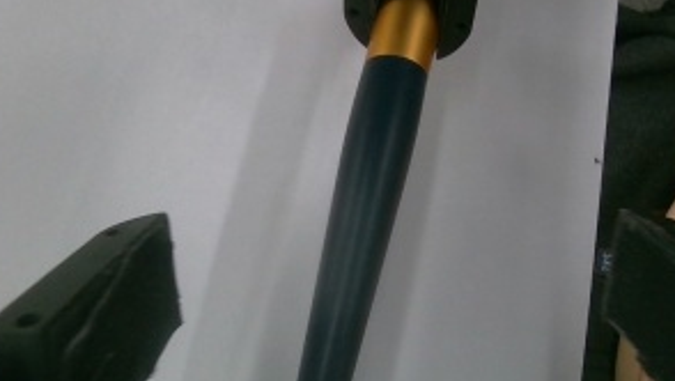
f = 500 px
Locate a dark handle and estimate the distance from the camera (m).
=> [368, 226], 0.112 m
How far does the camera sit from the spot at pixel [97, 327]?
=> 0.067 m.
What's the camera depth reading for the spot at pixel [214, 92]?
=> 0.184 m.
